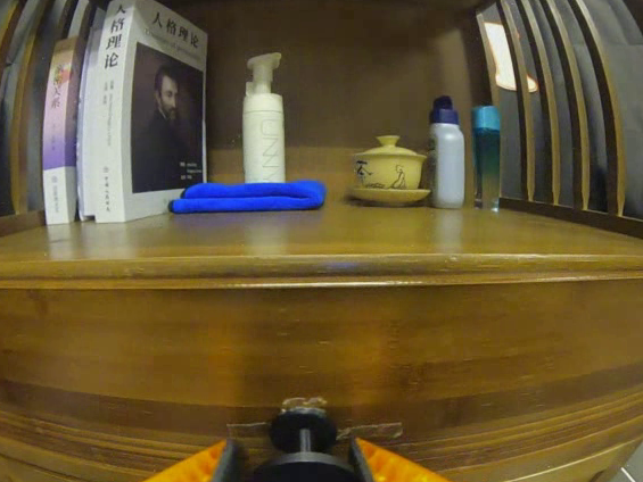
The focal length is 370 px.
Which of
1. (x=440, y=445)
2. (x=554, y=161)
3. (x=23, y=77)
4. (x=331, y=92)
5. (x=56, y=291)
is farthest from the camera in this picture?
(x=331, y=92)

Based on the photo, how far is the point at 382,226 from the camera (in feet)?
0.72

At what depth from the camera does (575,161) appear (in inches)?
11.66

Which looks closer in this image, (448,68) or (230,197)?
(230,197)

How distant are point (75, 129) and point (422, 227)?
1.079ft

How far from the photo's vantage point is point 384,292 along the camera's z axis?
0.419ft

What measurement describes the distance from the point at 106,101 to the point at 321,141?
0.28 meters

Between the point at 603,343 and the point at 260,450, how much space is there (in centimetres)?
17.5

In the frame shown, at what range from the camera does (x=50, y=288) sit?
0.12 meters

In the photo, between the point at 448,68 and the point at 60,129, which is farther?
the point at 448,68

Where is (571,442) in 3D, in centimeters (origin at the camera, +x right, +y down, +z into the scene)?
(15.1, 12.5, 14.8)

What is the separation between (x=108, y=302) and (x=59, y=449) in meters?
0.11

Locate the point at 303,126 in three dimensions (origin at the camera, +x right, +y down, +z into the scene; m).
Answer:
(-0.021, -0.175, 0.473)

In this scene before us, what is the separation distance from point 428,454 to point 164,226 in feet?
0.70

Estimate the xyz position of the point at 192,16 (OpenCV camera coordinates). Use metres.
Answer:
(-0.172, -0.387, 0.424)

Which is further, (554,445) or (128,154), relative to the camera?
(128,154)

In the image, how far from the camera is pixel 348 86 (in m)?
0.47

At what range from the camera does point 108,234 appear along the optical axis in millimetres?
201

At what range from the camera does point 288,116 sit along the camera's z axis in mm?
469

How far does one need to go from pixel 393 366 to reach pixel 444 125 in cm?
32.0

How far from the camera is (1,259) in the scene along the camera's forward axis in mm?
134

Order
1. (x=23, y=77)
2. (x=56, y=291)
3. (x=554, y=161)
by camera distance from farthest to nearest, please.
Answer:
1. (x=554, y=161)
2. (x=23, y=77)
3. (x=56, y=291)

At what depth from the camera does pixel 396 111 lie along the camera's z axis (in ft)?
1.57
